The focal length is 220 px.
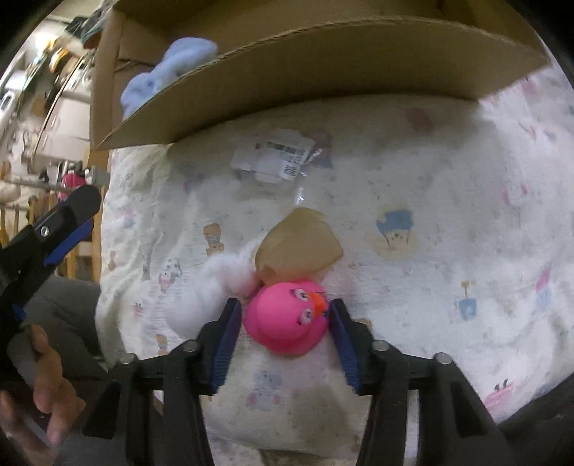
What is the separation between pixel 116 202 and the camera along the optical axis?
0.734 feet

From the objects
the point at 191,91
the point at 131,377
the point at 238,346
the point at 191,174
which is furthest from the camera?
the point at 191,174

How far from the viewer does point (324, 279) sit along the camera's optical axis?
0.121 meters

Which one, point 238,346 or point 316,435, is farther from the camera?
point 238,346

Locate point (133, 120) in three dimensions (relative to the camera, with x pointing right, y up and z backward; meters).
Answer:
(-0.090, 0.076, -0.090)

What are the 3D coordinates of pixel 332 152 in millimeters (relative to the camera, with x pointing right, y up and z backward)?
(28, 57, -121)

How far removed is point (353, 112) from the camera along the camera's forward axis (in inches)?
4.55

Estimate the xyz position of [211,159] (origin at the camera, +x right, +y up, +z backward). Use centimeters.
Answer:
(-5.9, 7.1, -15.8)

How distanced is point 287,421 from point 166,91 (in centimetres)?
18.5

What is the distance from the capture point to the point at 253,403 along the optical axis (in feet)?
0.377

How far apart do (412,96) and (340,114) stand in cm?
5.4

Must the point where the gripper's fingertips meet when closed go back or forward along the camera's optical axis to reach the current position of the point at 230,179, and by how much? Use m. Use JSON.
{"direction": "forward", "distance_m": 0.025}

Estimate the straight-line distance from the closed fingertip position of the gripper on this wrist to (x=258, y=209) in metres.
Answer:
0.067

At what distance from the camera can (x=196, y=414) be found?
0.044 m

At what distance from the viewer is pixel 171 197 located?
0.176 m

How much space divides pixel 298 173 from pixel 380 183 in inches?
1.85

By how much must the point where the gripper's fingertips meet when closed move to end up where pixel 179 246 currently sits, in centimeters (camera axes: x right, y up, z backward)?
(-9.2, 3.9, -4.5)

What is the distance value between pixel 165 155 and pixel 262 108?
0.110 meters

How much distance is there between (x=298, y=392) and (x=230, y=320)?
6.0 centimetres

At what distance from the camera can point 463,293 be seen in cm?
8.3

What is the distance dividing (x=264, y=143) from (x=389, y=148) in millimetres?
77

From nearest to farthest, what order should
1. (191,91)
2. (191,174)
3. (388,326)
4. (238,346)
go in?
(191,91) → (388,326) → (238,346) → (191,174)

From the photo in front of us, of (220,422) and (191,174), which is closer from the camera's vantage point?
(220,422)

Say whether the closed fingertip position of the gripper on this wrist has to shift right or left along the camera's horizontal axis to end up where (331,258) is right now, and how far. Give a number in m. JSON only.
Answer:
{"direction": "right", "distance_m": 0.022}

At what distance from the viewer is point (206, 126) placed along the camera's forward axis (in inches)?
6.02

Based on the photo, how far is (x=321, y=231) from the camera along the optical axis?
0.109m

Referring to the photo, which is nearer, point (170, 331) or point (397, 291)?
point (397, 291)
